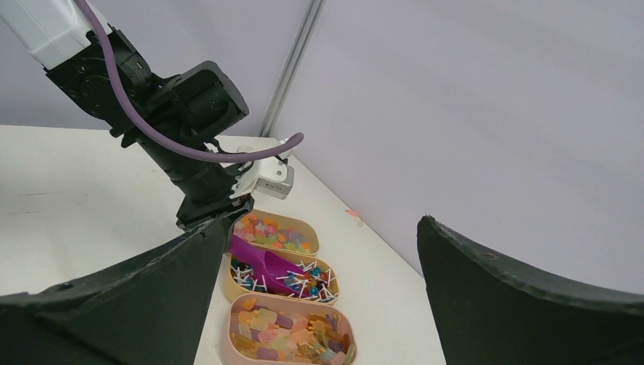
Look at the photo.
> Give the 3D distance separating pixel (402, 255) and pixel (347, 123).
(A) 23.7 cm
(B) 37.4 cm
B
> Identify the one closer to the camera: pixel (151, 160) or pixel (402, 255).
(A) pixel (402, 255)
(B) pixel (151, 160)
B
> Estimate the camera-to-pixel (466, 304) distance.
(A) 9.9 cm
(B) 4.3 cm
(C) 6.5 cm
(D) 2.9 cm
A
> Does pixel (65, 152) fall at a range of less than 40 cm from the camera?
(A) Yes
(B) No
B
